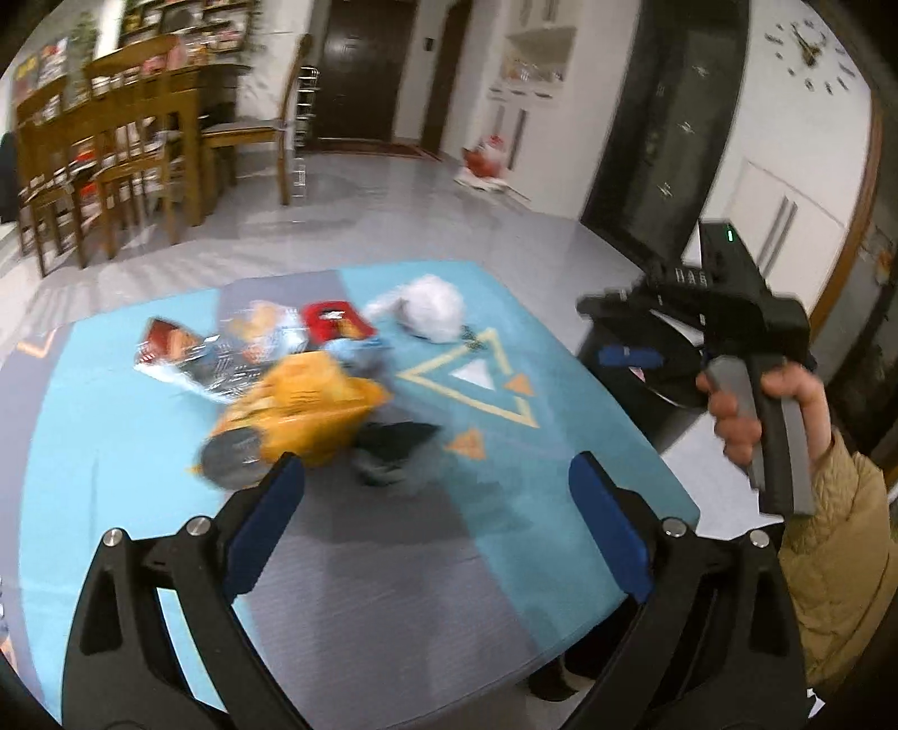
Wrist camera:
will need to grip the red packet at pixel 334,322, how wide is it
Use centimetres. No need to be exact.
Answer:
6 centimetres
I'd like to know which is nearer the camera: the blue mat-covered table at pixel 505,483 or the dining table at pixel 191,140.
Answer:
The blue mat-covered table, it seems.
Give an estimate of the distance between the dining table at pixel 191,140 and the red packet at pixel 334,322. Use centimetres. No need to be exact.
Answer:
143 centimetres
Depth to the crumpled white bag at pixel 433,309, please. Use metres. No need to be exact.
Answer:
Somewhere near 0.35 metres.
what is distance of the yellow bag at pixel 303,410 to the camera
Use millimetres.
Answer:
The yellow bag at pixel 303,410 sits about 202 millimetres away.
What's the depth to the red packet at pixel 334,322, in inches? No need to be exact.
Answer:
The depth is 12 inches.
